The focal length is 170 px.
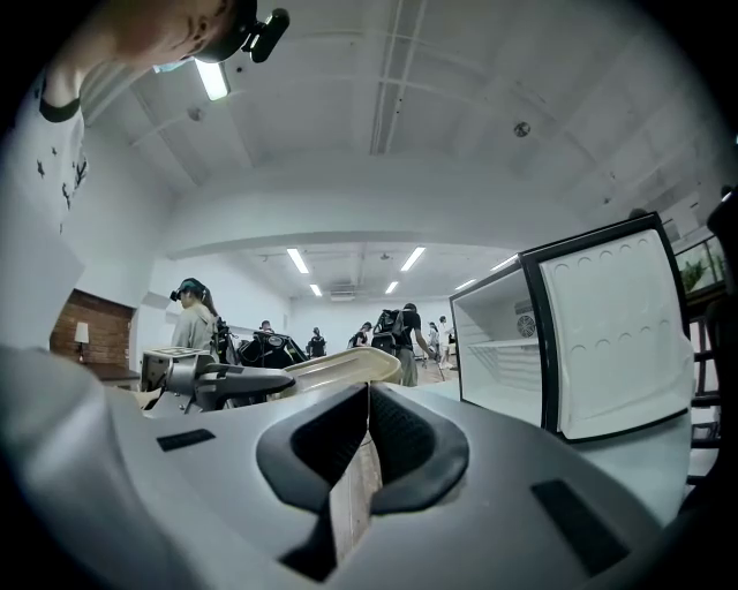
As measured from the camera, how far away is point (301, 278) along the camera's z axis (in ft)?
14.523

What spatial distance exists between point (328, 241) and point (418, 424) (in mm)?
1857

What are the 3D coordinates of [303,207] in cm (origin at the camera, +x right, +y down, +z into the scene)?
(-69.7, -90.5, 165.1)

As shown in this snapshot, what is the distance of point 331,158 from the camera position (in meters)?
1.790

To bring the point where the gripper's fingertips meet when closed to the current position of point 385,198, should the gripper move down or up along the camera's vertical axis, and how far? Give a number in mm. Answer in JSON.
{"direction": "up", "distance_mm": 1097}

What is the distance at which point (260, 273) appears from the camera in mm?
3880

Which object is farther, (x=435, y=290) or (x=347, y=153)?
(x=435, y=290)

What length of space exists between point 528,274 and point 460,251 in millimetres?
3769

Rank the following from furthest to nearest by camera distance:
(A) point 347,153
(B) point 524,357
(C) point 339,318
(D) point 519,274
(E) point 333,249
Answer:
(C) point 339,318 > (E) point 333,249 > (A) point 347,153 > (B) point 524,357 > (D) point 519,274

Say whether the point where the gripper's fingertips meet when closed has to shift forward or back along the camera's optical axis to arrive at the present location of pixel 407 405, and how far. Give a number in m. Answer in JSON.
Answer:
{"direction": "back", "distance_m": 0.032}

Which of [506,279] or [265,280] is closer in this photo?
[506,279]

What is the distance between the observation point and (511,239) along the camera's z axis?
6.144 ft

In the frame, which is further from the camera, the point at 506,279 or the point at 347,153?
the point at 347,153

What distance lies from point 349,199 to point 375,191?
303 millimetres

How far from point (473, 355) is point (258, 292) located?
445.4 cm

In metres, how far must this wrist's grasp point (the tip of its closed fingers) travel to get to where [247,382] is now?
0.136

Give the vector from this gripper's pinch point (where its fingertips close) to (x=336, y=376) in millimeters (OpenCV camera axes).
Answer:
(-38, 53, 106)

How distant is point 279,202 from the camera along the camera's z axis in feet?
5.383

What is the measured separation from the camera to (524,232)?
75.45 inches

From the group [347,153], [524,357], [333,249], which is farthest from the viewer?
[333,249]

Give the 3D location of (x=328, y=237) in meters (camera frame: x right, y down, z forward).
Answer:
(-0.433, -0.577, 1.704)

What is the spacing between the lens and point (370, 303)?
4.977m

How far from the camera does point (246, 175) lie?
5.438ft

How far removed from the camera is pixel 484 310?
690 mm

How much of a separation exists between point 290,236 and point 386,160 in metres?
1.509

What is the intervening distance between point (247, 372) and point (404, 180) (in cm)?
226.1

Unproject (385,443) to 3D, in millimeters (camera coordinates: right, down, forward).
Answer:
(9, 86, 82)
